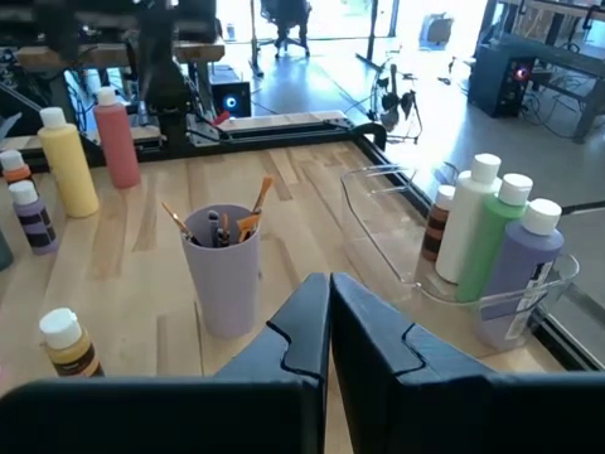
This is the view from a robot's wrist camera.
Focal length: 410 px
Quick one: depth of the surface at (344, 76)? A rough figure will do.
397 cm
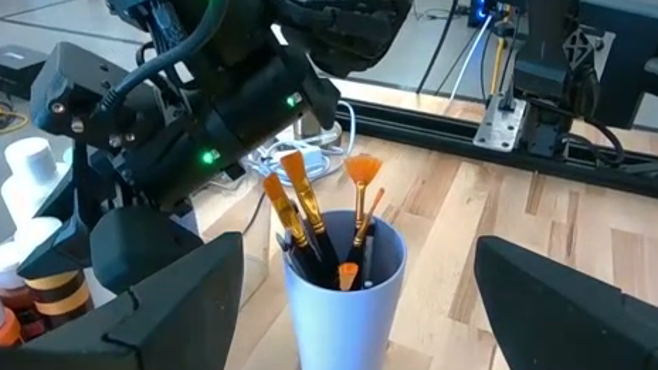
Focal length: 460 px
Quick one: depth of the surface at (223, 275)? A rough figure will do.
9 cm
